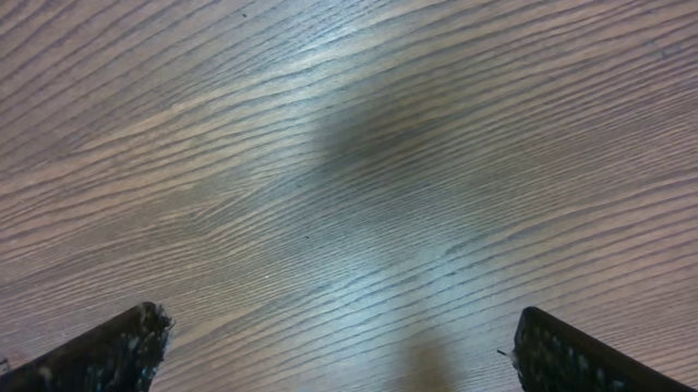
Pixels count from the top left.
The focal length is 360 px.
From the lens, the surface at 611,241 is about 25.8cm away.
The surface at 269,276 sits 27.9cm from the camera.
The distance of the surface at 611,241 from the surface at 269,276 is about 25.8cm.
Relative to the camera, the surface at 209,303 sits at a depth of 29.1cm.
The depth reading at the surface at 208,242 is 27.2cm.
